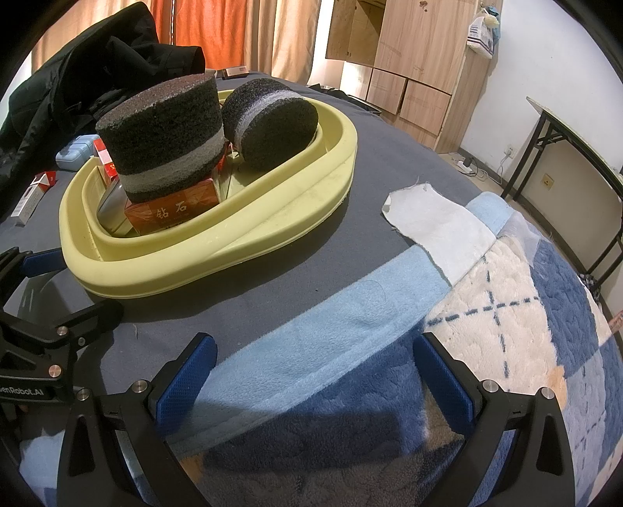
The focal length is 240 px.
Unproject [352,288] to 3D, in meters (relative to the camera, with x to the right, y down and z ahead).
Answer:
(0.020, 0.012, 0.122)

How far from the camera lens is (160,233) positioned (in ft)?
0.354

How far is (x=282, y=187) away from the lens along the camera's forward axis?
0.121 metres

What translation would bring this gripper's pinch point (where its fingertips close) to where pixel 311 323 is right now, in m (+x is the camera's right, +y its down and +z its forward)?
(-0.002, -0.010, -0.021)

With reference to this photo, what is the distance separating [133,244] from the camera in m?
0.106

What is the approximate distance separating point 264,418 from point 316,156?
14.9 cm

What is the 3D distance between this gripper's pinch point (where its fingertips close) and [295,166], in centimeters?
9.4

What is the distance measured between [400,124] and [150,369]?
1763 mm

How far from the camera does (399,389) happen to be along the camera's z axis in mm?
91

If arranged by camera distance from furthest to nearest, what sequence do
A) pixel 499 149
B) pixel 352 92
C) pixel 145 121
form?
pixel 352 92, pixel 499 149, pixel 145 121

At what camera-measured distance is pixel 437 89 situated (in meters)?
1.029

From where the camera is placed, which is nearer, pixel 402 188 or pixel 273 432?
pixel 273 432

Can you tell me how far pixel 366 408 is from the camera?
8.6 centimetres

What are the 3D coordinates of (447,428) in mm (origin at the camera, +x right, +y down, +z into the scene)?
(61, 73, 77)

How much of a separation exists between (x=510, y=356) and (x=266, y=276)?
14.4 cm

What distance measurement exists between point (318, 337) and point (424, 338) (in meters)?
0.047

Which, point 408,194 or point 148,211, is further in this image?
point 408,194

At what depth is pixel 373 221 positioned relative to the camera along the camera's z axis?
0.156 m

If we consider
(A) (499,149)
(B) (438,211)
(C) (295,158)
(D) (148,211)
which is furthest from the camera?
(A) (499,149)

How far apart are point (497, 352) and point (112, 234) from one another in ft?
0.816

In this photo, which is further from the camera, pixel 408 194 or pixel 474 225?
pixel 408 194

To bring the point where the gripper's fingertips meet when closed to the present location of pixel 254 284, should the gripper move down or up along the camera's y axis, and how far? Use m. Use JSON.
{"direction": "up", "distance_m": 0.026}

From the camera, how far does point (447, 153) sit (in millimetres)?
1358

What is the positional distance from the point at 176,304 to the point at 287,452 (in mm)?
92

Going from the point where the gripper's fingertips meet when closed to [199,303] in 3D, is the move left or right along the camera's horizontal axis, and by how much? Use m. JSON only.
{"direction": "left", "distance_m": 0.060}

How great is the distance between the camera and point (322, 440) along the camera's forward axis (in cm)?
7.7

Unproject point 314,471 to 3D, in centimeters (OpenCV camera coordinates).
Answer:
(0.1, 8.1, 6.9)
